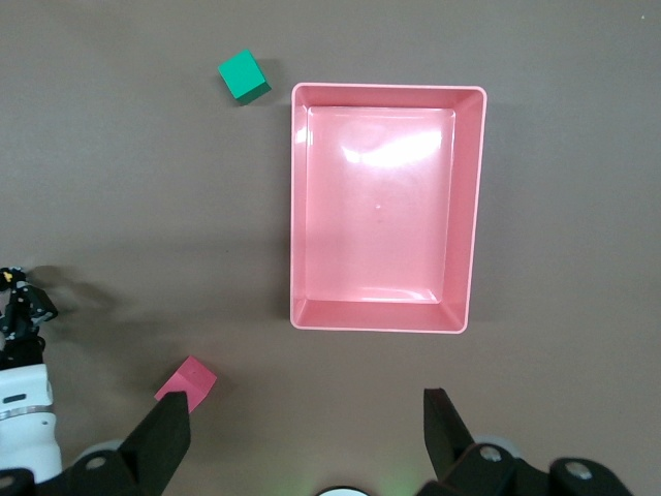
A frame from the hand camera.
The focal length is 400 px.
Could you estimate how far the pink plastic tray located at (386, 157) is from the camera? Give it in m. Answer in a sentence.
In camera coordinates, the pink plastic tray located at (386, 157) has a depth of 0.599 m.
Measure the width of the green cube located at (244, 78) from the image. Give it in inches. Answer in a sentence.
To fit around the green cube located at (244, 78), the fingers should spread 1.9 in.
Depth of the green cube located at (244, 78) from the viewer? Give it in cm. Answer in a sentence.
From the lens, the green cube located at (244, 78) is about 53.8 cm away.
